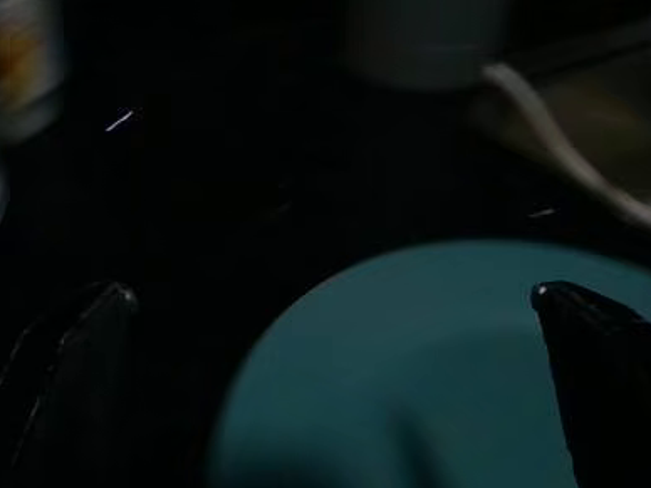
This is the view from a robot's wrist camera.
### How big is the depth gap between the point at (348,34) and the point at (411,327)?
20.5 centimeters

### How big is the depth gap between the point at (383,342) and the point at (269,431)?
4.3 centimeters

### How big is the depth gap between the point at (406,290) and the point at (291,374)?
3.9 centimeters

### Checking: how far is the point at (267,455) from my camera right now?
20.5 centimeters

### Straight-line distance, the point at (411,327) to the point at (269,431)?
7.6 centimeters

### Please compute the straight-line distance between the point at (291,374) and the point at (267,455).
3.4 centimeters

